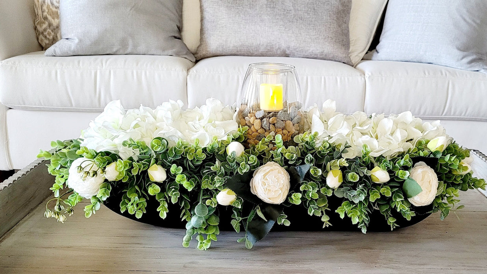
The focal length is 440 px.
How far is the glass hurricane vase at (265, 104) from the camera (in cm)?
79.3
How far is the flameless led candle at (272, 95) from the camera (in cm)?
78.7
